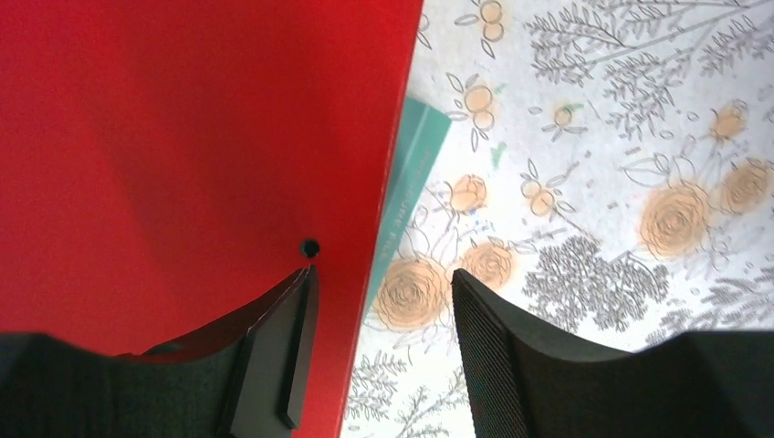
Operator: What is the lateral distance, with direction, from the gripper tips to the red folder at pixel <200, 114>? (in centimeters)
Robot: left: 6.7 cm
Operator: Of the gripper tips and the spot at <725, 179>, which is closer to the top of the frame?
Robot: the spot at <725, 179>
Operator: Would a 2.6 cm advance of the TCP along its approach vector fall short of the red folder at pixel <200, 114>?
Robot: yes
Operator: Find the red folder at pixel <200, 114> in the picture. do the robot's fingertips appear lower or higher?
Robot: lower
